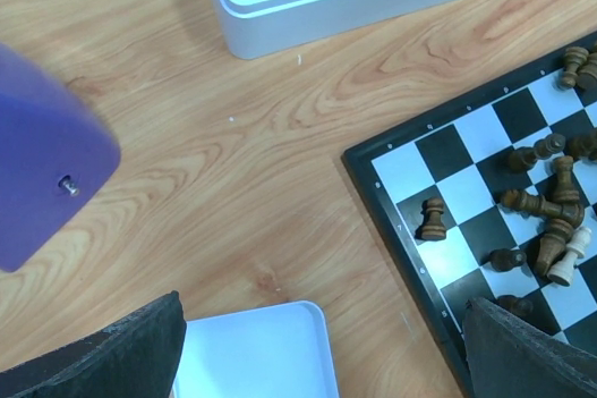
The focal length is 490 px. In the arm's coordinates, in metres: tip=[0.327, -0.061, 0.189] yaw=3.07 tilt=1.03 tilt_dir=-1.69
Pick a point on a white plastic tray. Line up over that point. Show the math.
White plastic tray: pixel (254, 388)
Where the gripper would land: (300, 310)
Offset right in the image ~ -0.028 m
Offset up in the image ~ -0.050 m
Image right, in the arm's axes = (cos(yaw), sin(yaw)) = (cos(3.07), sin(3.07)) = (-0.997, 0.072)
Image up, in the arm's axes = (-sin(yaw), cos(yaw)) = (-0.072, -0.997)
Move = offset right * image right + offset up * image up = -0.028 * (-0.997, 0.072) + (-0.050) * (-0.072, -0.997) = (0.032, 0.048) m
Goal = tip + move = (0.327, -0.061) + (0.032, 0.048) = (0.359, -0.013) m
Length of the move = sqrt(0.032**2 + 0.048**2) = 0.058 m
Lined up already (within 0.02 m)? 0.058 >= 0.02, so no
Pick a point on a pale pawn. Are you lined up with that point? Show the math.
Pale pawn: pixel (561, 271)
Where the gripper would land: (300, 310)
Offset right in the image ~ 0.168 m
Offset up in the image ~ 0.028 m
Image right, in the arm's axes = (cos(yaw), sin(yaw)) = (cos(3.07), sin(3.07)) = (-0.997, 0.072)
Image up, in the arm's axes = (-sin(yaw), cos(yaw)) = (-0.072, -0.997)
Move = offset right * image right + offset up * image up = 0.168 * (-0.997, 0.072) + 0.028 * (-0.072, -0.997) = (-0.170, -0.016) m
Goal = tip + move = (0.327, -0.061) + (-0.170, -0.016) = (0.157, -0.077) m
Length of the move = sqrt((-0.170)**2 + (-0.016)**2) = 0.171 m
Lined up (within 0.02 m)? 0.171 >= 0.02, so no
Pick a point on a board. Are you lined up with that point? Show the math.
Board: pixel (437, 158)
Where the gripper would land: (300, 310)
Offset right in the image ~ 0.090 m
Offset up in the image ~ 0.104 m
Image right, in the arm's axes = (cos(yaw), sin(yaw)) = (cos(3.07), sin(3.07)) = (-0.997, 0.072)
Image up, in the arm's axes = (-sin(yaw), cos(yaw)) = (-0.072, -0.997)
Move = offset right * image right + offset up * image up = 0.090 * (-0.997, 0.072) + 0.104 * (-0.072, -0.997) = (-0.097, -0.097) m
Goal = tip + move = (0.327, -0.061) + (-0.097, -0.097) = (0.230, -0.158) m
Length of the move = sqrt((-0.097)**2 + (-0.097)**2) = 0.137 m
Lined up (within 0.02 m)? 0.137 >= 0.02, so no
